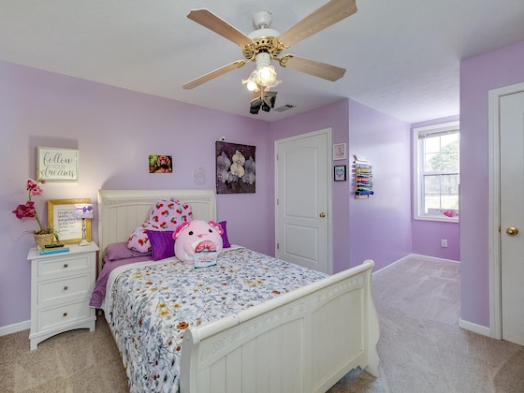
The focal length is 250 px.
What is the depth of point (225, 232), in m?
2.848
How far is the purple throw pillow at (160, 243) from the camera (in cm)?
247.1
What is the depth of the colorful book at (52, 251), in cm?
216.4
